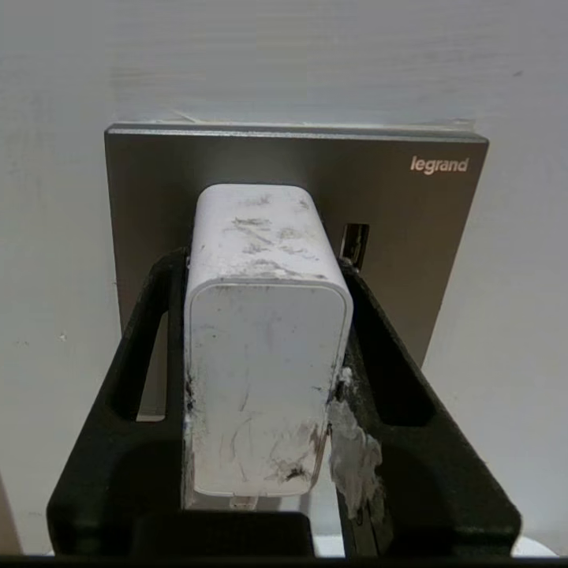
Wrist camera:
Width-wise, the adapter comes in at 3.0 cm.
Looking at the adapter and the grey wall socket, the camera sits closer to the adapter.
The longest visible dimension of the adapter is 7.2 cm.
